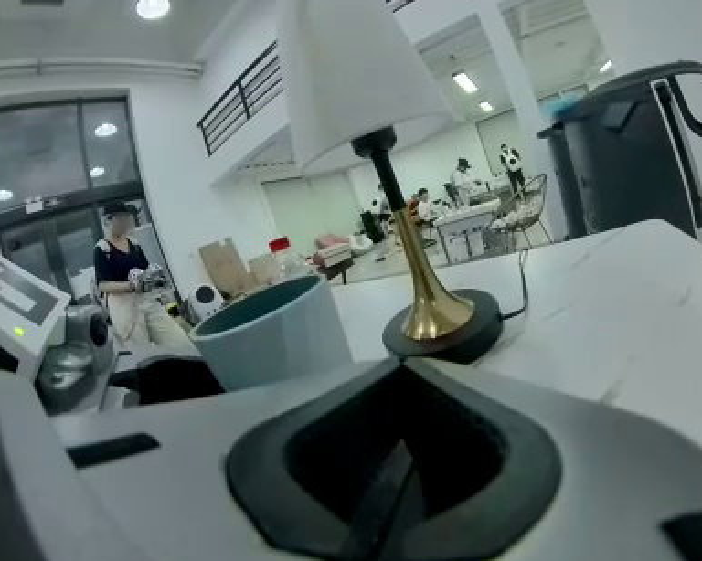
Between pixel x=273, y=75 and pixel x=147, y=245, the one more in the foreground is pixel x=273, y=75.
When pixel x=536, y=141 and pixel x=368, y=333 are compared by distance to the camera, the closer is pixel x=368, y=333.
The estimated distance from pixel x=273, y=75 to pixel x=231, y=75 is 117 centimeters.
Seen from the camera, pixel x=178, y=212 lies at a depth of 461 centimeters.
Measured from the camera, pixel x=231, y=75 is 391 centimeters away.
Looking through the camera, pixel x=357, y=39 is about 17 centimeters away.
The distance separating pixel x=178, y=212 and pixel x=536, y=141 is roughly 548 centimeters.
